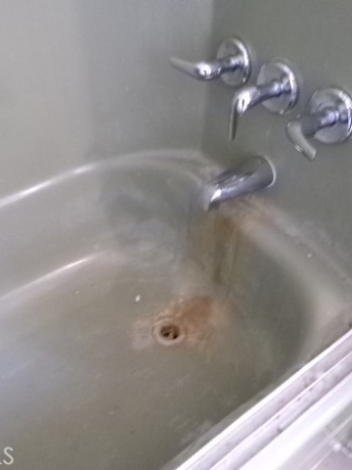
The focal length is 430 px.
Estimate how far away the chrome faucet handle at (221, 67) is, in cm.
72.0
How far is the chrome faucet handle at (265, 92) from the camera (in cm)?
66.2
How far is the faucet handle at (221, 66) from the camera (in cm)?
72.0
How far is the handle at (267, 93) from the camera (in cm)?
66.2
